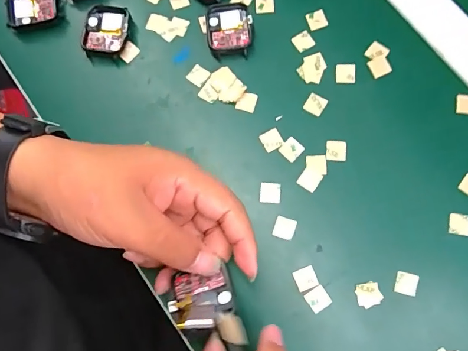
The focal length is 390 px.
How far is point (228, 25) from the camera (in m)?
0.324
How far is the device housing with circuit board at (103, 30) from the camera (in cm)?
33.0
